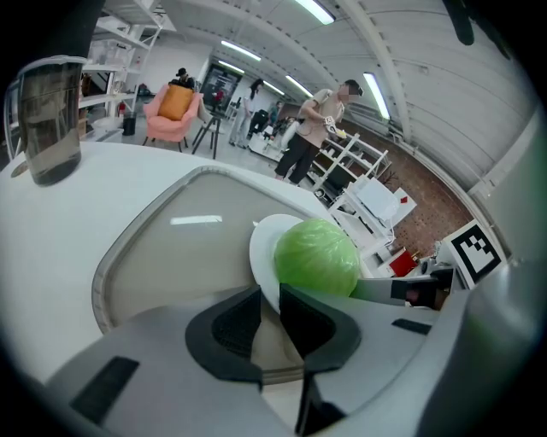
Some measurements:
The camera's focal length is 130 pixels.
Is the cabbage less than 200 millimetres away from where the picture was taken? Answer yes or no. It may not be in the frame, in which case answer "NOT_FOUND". yes
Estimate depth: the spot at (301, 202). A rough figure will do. 316 millimetres
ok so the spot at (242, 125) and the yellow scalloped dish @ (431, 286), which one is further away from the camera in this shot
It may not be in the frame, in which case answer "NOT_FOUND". NOT_FOUND
